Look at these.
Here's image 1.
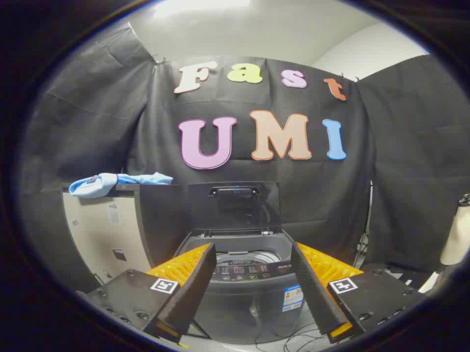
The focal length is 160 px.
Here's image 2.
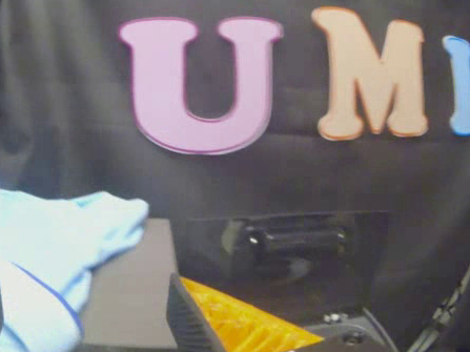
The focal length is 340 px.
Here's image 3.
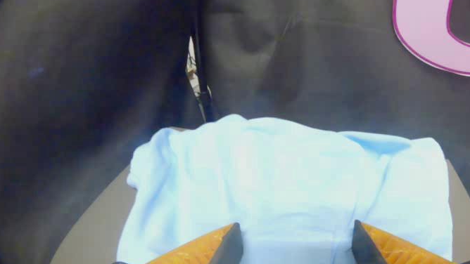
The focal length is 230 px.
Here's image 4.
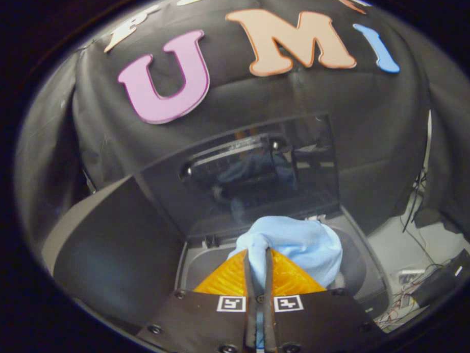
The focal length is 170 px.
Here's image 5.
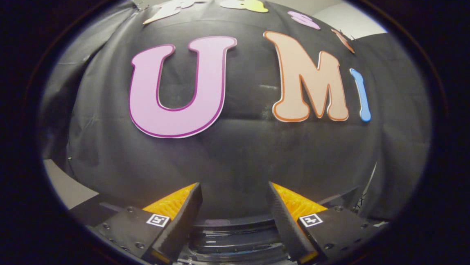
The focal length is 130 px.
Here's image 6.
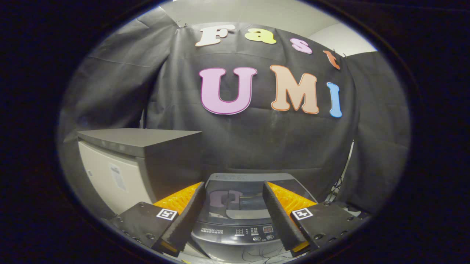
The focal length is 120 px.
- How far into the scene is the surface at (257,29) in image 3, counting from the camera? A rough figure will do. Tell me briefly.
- Approximately 398 millimeters.
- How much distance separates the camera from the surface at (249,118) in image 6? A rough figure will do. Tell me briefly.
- 135 millimeters, roughly.
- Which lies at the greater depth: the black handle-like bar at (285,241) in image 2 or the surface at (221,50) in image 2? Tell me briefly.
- The surface at (221,50) in image 2 lies farther out.
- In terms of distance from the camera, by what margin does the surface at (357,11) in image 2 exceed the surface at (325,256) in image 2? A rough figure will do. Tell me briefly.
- Depth difference is 128 millimeters.
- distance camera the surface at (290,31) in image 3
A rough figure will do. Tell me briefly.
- Around 381 millimeters.
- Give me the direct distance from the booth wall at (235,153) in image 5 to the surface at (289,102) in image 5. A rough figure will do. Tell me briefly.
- Around 201 millimeters, point to point.
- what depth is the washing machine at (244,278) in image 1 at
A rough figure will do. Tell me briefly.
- Its depth is about 296 millimeters.
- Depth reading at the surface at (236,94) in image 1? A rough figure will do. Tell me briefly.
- That's 827 millimeters.
